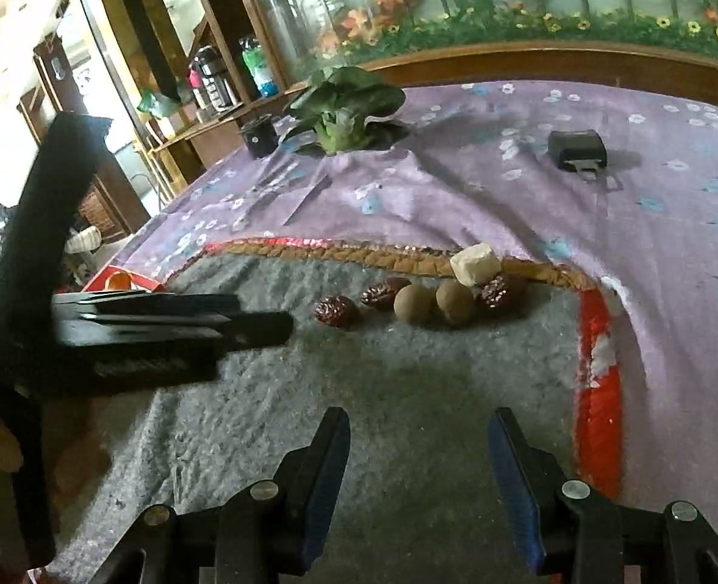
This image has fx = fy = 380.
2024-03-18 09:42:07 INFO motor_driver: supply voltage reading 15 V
What's the distance to the leafy green plant near x=349, y=115 from the camera position, in m? No need to be exact.
=> 0.39 meters
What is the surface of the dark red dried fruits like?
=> Their surface is wrinkled and shiny.
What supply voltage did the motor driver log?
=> The motor driver logged a supply voltage of 15 V.
Find the distance between the purple flowered cloth near x=684, y=231 and the camera. [m] No need to be exact.
=> 0.19 meters
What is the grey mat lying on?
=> The grey mat is lying on a purple cloth with a flower pattern.
Which is closer to where the photo was taken from, the spot near x=260, y=137 or the spot near x=576, y=150?
=> the spot near x=576, y=150
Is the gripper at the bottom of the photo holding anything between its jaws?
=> No, its jaws are open with nothing between them.
